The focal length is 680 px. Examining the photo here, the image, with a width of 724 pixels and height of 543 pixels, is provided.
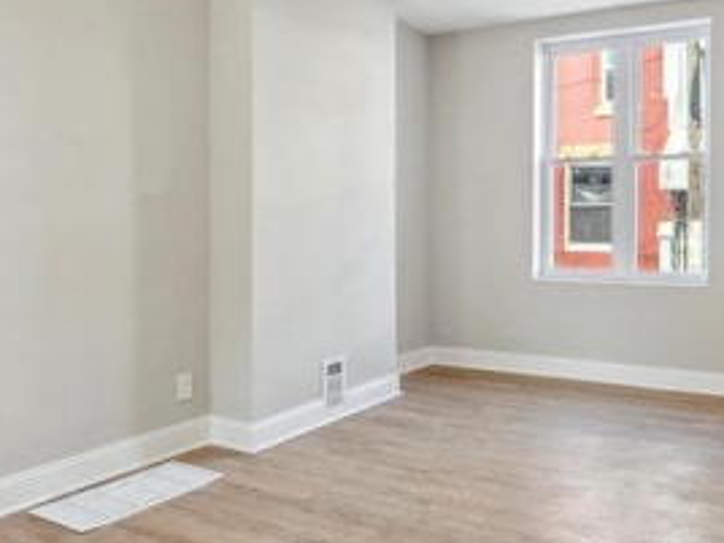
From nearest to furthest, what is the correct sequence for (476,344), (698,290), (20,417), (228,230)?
(20,417) → (228,230) → (698,290) → (476,344)

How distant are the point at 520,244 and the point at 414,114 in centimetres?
135

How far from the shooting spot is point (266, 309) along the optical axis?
12.2ft

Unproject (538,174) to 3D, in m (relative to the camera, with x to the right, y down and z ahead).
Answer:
(1.41, -0.77, 5.15)

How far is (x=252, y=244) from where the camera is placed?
11.9ft

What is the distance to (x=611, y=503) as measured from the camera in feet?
9.32

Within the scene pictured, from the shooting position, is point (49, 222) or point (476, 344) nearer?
point (49, 222)

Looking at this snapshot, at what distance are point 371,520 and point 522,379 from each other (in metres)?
2.55

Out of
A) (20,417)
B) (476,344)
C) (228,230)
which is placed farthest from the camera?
(476,344)

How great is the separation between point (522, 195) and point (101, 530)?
142 inches

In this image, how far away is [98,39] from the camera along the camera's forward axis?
324 cm

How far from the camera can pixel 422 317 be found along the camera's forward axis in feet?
18.5

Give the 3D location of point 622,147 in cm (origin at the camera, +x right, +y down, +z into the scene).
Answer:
(196, -93, 480)

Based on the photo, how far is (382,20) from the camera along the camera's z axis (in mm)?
4410

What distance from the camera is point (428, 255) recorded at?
567cm

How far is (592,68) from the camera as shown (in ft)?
16.2

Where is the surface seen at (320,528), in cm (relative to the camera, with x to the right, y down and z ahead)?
(-13, 99, 278)

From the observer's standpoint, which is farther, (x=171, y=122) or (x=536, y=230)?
(x=536, y=230)

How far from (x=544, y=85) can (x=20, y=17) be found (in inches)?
142

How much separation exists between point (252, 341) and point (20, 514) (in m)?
1.19

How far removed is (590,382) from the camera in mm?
4894

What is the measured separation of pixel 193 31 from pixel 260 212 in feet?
3.30

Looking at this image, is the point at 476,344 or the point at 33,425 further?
the point at 476,344
